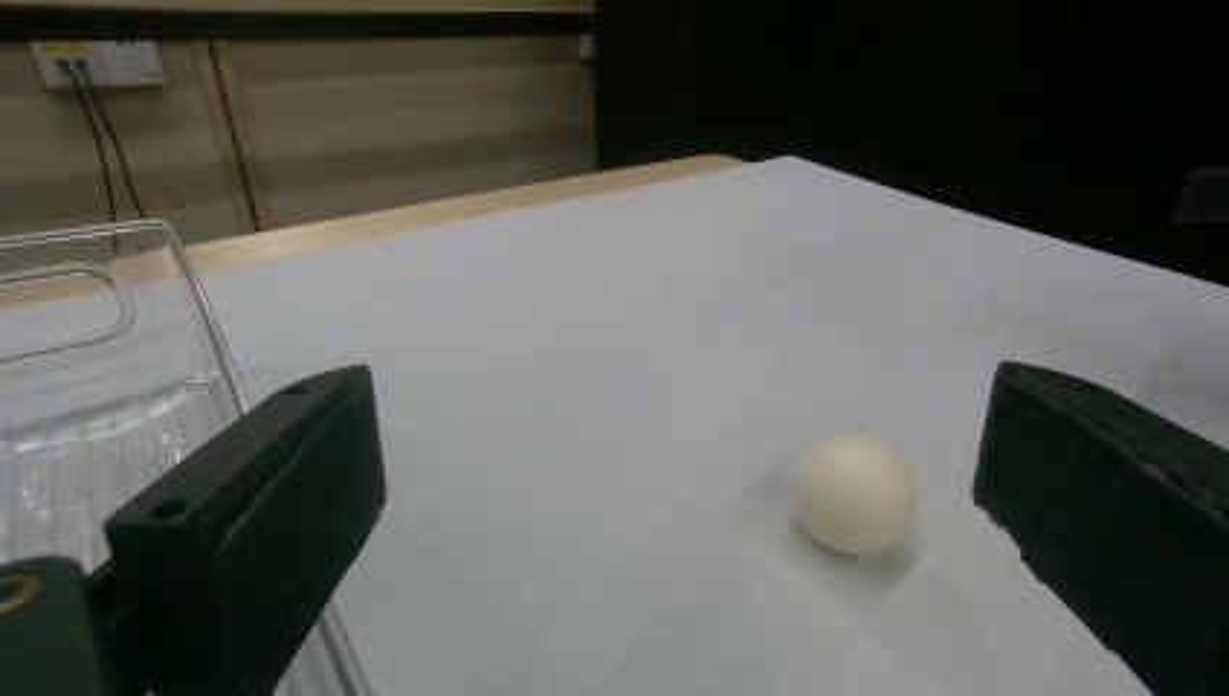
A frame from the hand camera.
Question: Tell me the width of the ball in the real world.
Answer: about 3.9 cm

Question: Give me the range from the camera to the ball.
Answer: about 20.1 cm

